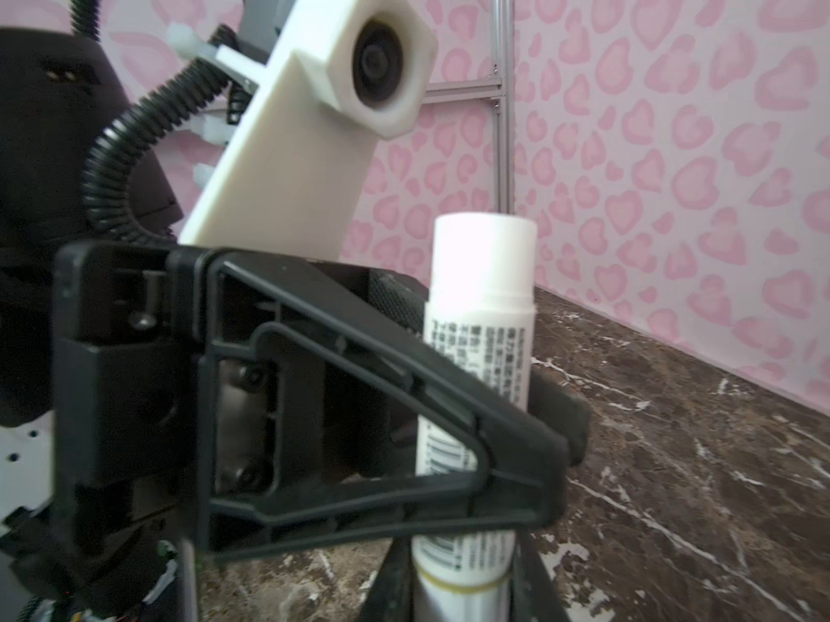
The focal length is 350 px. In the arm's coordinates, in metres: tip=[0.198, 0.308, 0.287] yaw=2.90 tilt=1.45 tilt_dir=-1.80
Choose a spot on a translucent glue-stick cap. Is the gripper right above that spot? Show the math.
Translucent glue-stick cap: at (482, 245)
Spot straight below the gripper: (453, 516)
Gap right in the image ≈ 0.012 m
Gap up in the image ≈ 0.017 m
Image right, in the arm's axes = (cos(yaw), sin(yaw)) = (cos(2.90), sin(2.90)) = (-0.971, 0.239)
Image up, in the arm's axes = (-sin(yaw), cos(yaw)) = (-0.239, -0.971)
Move = gap right × image right + gap up × image up = 0.012 × (-0.971, 0.239) + 0.017 × (-0.239, -0.971) = (-0.016, -0.014) m
New position = tip + move = (0.198, 0.308) + (-0.016, -0.014) = (0.182, 0.294) m
Length of the move = √((-0.016)² + (-0.014)²) = 0.021 m
Lined up (within 0.02 m)? 0.021 ≥ 0.02, so no
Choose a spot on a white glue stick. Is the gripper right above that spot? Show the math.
White glue stick: at (478, 310)
Spot straight below the gripper: (453, 516)
Gap right in the image ≈ 0.011 m
Gap up in the image ≈ 0.010 m
Image right, in the arm's axes = (cos(yaw), sin(yaw)) = (cos(2.90), sin(2.90)) = (-0.971, 0.239)
Image up, in the arm's axes = (-sin(yaw), cos(yaw)) = (-0.239, -0.971)
Move = gap right × image right + gap up × image up = 0.011 × (-0.971, 0.239) + 0.010 × (-0.239, -0.971) = (-0.013, -0.007) m
New position = tip + move = (0.198, 0.308) + (-0.013, -0.007) = (0.185, 0.301) m
Length of the move = √((-0.013)² + (-0.007)²) = 0.015 m
Lined up (within 0.02 m)? 0.015 < 0.02, so yes
